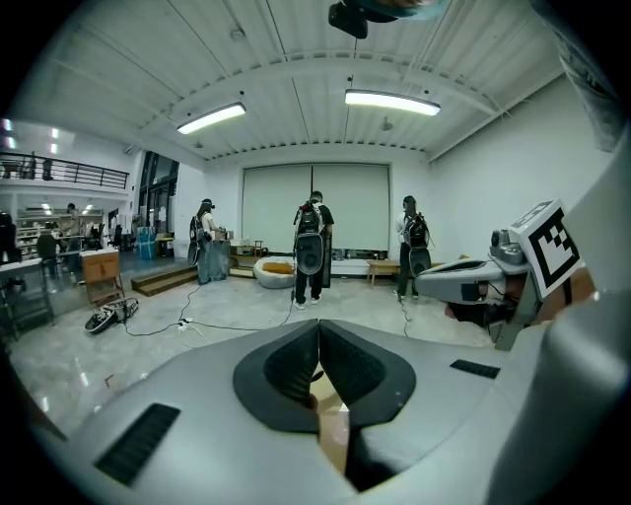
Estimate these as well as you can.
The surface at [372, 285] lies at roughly 273cm from the camera.
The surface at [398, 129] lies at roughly 216cm from the camera.
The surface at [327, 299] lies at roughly 225cm from the camera.
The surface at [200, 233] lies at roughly 234cm from the camera.
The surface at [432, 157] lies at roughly 256cm from the camera.
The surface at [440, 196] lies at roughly 273cm from the camera.
